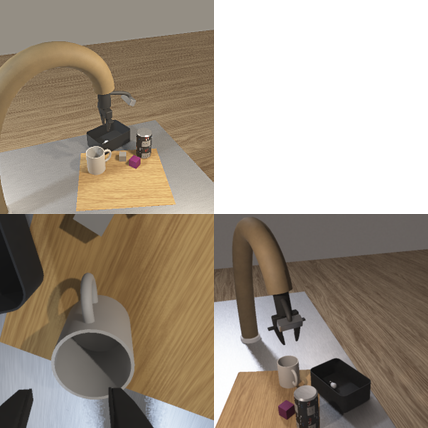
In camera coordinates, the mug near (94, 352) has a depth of 32.4 centimeters.
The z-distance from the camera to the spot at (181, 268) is 28.6 centimeters.
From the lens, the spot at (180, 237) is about 27.3 centimeters away.
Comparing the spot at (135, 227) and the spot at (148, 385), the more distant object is the spot at (148, 385).
